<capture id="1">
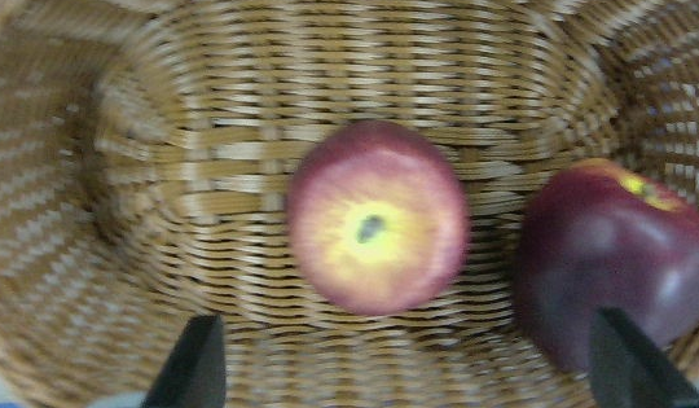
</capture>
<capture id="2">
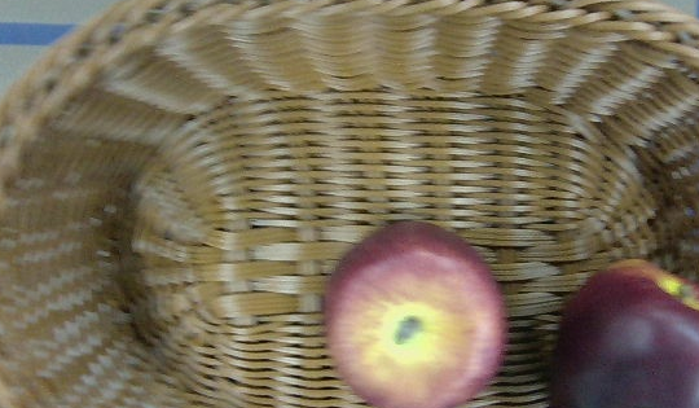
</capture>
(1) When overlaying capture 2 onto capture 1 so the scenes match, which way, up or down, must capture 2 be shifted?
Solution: up
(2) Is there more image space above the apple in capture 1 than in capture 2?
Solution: no
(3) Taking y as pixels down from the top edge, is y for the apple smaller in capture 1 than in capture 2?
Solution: yes
